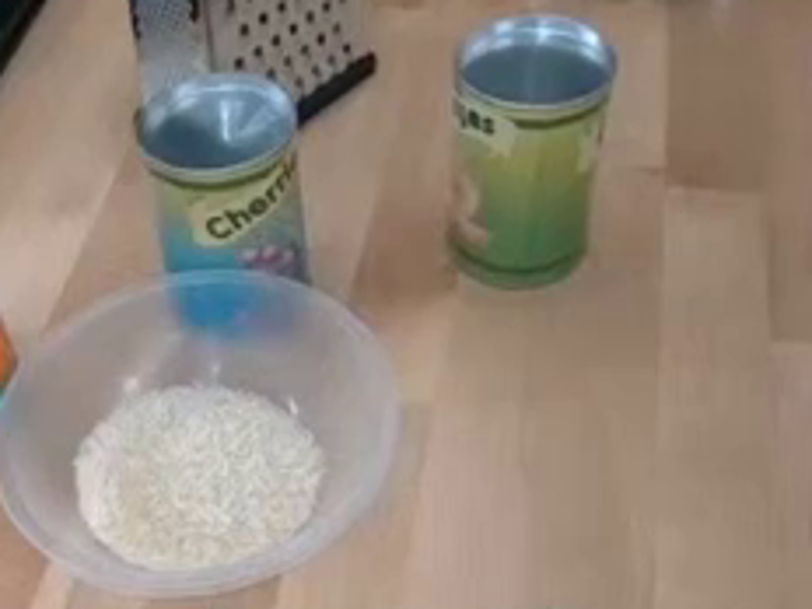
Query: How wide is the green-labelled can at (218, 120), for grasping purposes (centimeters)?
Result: Approximately 5.8 cm.
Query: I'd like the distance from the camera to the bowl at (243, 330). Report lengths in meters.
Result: 0.484 m from the camera.
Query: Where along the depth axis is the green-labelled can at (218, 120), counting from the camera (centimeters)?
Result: About 47.6 cm from the camera.
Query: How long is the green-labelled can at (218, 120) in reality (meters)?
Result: I'd say 0.081 m.
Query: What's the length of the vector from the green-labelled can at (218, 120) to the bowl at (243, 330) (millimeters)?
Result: Around 89 mm.
